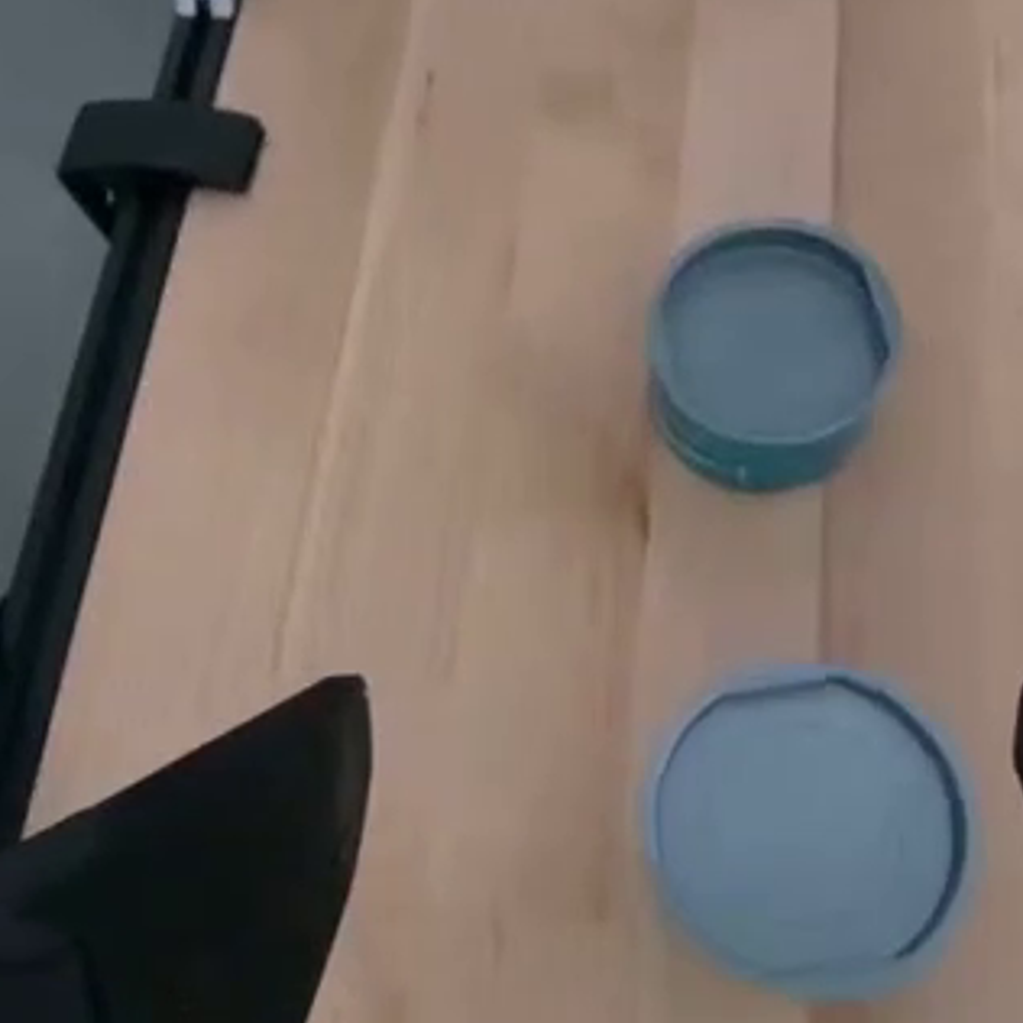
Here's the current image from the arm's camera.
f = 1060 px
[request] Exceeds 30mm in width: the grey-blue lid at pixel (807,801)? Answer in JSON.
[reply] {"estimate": true}
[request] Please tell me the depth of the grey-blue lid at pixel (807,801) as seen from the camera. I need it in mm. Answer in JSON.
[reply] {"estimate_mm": 209}
